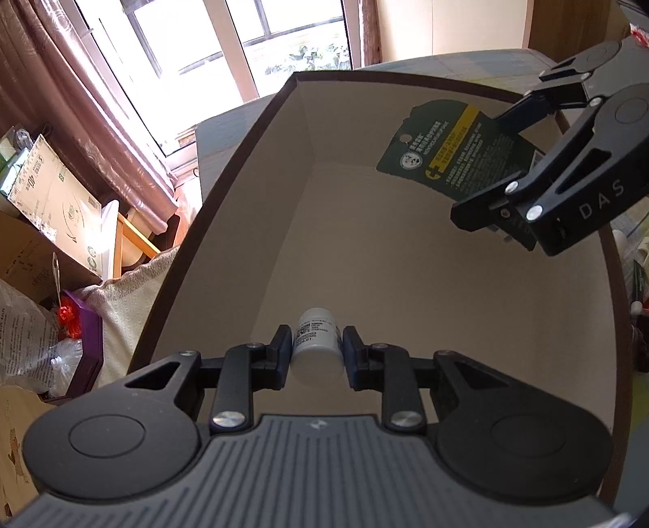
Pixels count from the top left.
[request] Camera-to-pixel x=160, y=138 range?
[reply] It's about 148.6 cm away.
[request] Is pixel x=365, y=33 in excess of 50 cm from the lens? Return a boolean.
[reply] true
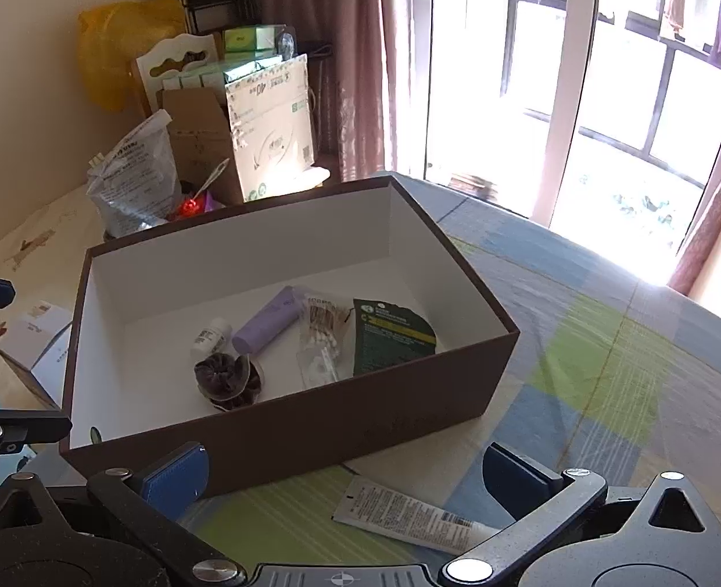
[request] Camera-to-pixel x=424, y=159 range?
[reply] It's about 193.2 cm away.
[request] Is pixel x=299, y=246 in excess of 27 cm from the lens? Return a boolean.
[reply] true
